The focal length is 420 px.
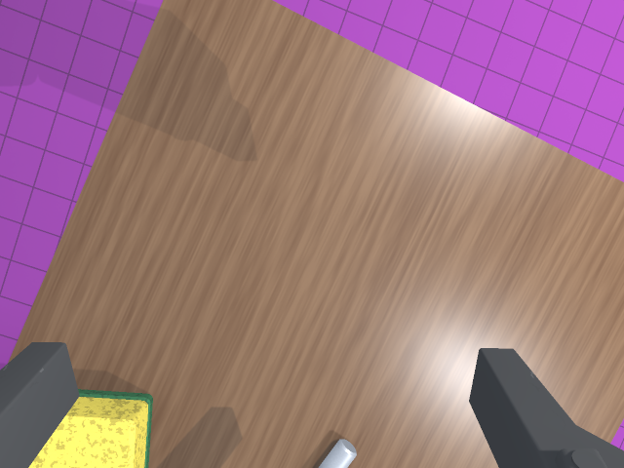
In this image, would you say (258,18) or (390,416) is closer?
(258,18)

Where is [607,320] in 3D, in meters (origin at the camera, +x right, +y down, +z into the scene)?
(0.154, 0.045, 0.218)

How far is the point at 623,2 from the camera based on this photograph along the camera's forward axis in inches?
7.96

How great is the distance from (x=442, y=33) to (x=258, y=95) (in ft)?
0.300

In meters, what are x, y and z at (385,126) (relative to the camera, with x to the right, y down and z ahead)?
(0.035, -0.052, 0.201)

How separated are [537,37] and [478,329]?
0.145m

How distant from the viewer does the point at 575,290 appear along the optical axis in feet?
0.705

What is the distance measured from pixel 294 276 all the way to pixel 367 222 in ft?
0.144

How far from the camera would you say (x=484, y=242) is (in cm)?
20.9

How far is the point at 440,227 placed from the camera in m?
0.207

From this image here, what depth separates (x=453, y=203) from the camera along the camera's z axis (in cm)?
20.6

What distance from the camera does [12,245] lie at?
0.642 feet

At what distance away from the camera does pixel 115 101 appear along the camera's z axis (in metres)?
0.192

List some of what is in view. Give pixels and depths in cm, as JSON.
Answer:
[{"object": "sponge", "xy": [101, 433], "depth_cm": 17.9}]

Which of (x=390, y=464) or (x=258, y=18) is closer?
(x=258, y=18)

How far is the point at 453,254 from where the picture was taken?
8.23 inches

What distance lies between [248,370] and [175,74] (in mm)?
145
